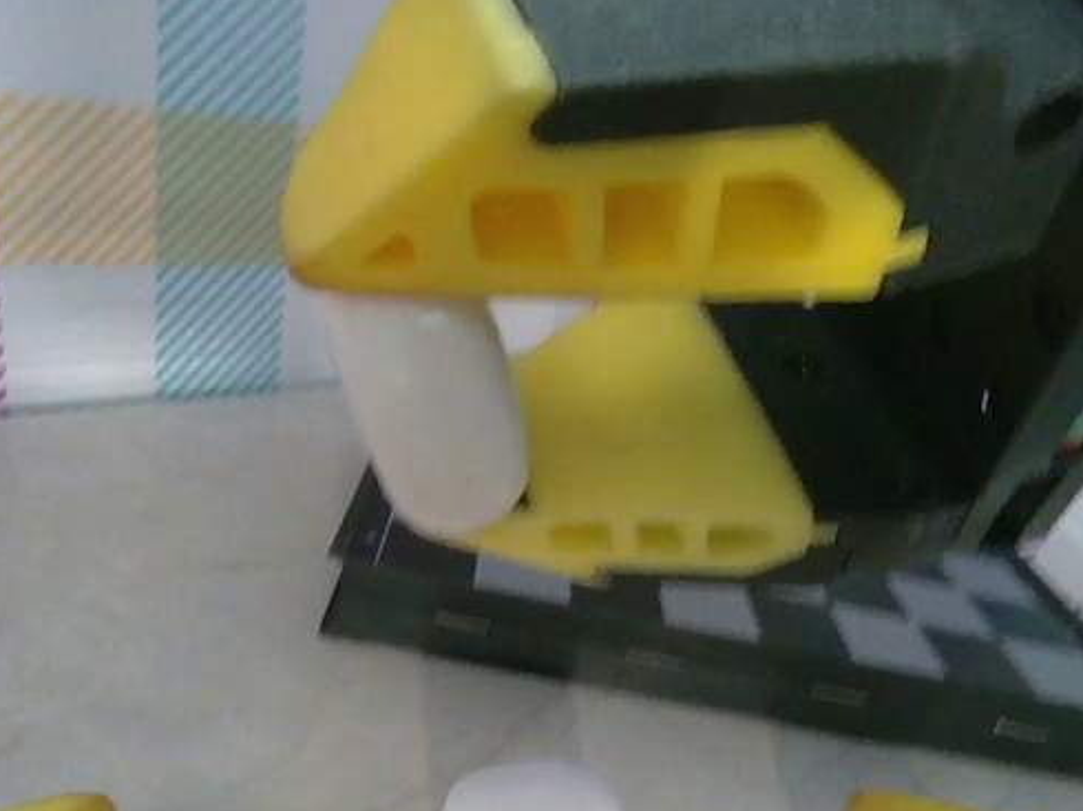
Input: I'm curious how wide the white case is.
Output: 0.8 inches
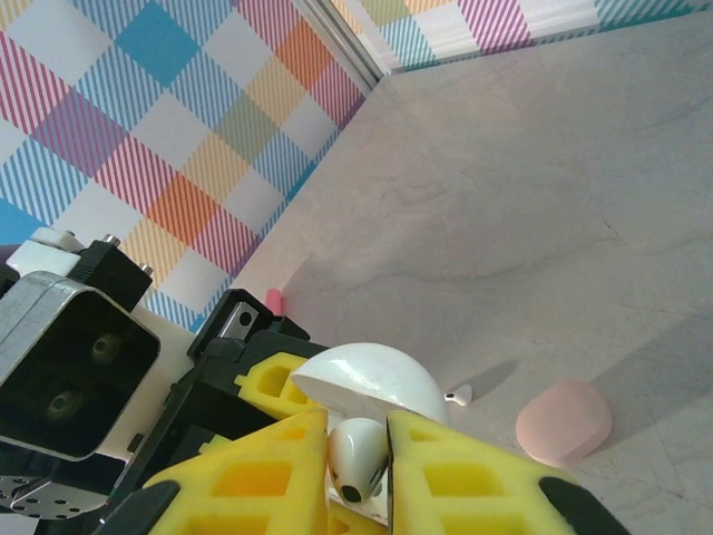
Input: I'm curious how wide the pale pink oval case is.
Output: 2.3 inches
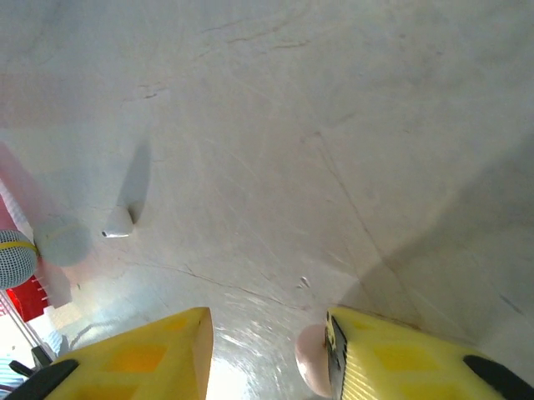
Input: I'm curious how wide the white earbud at column 118, row 222 is.
Output: 0.5 inches
